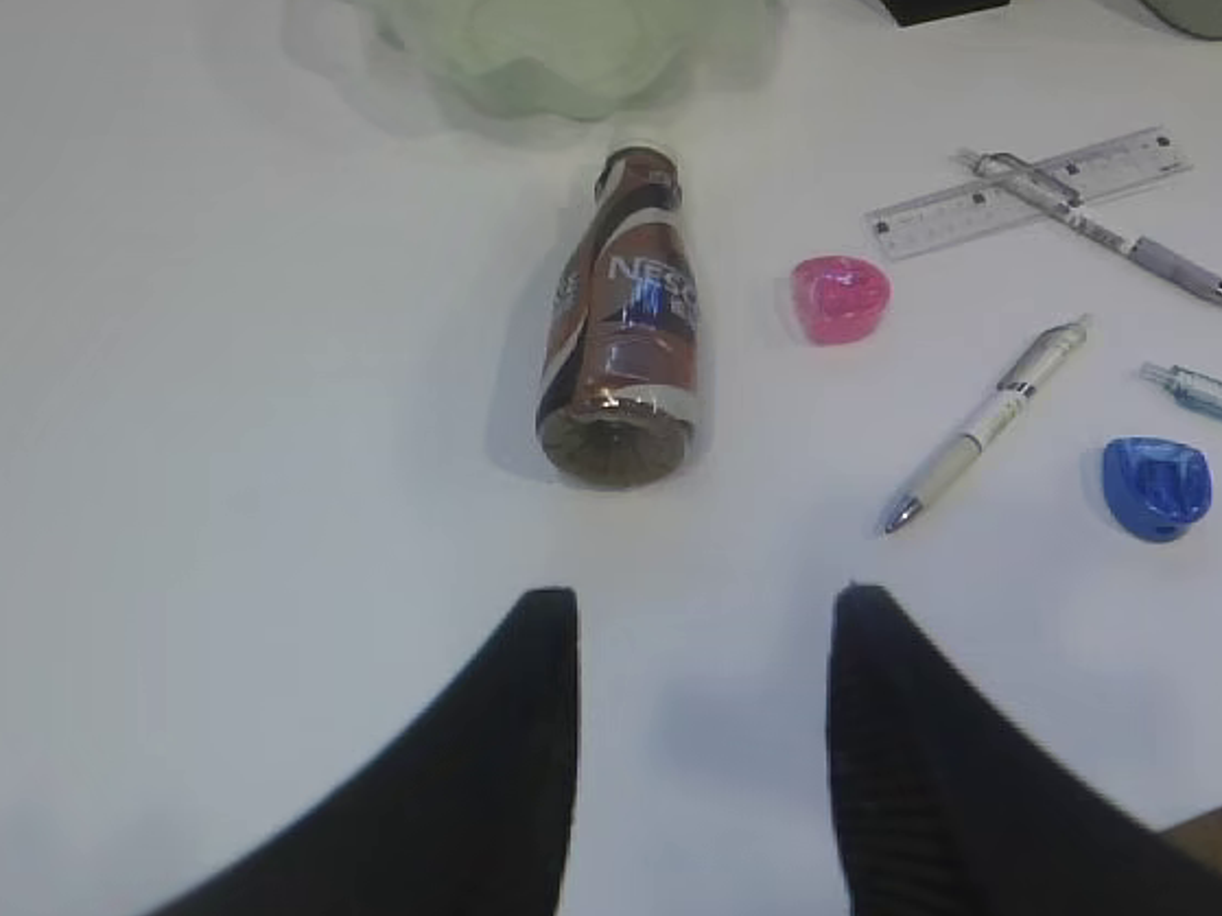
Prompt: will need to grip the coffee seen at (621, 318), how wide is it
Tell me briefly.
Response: The coffee seen at (621, 318): about 0.056 meters.

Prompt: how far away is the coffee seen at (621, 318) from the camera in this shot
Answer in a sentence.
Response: I'd say 0.390 meters.

